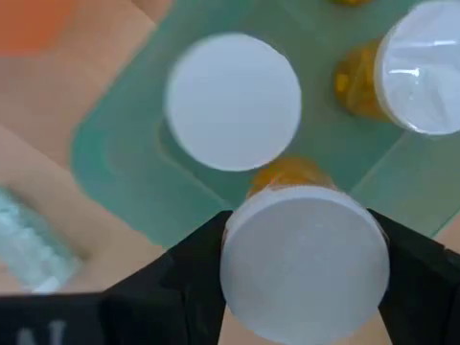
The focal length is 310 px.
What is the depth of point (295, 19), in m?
0.165
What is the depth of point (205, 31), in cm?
16.3
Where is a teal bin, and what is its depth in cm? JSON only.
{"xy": [117, 152], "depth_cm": 17.3}
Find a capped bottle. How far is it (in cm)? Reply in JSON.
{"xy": [305, 258], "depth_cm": 7.8}
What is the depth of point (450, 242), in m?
0.200
